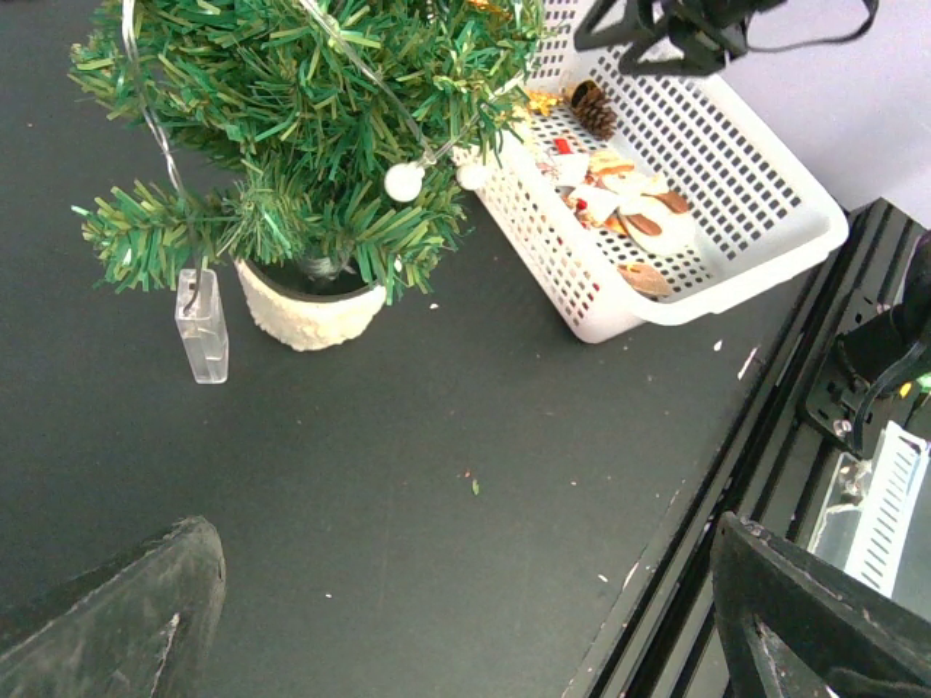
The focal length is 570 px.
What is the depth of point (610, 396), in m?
0.43
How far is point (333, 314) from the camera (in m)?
0.34
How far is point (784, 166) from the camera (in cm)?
48.2
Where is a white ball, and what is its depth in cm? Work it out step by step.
Pixel: (405, 178)
Endpoints: (384, 182), (422, 182)
Apparent size = 422 - 384 = 38 px
True size ≈ 1.6 cm
Distance = focal length × true size / apparent size = 570 × 1.6 / 38 = 24.0 cm
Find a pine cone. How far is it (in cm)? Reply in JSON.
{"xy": [589, 102], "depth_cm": 57.1}
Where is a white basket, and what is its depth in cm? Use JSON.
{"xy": [767, 218], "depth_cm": 49.8}
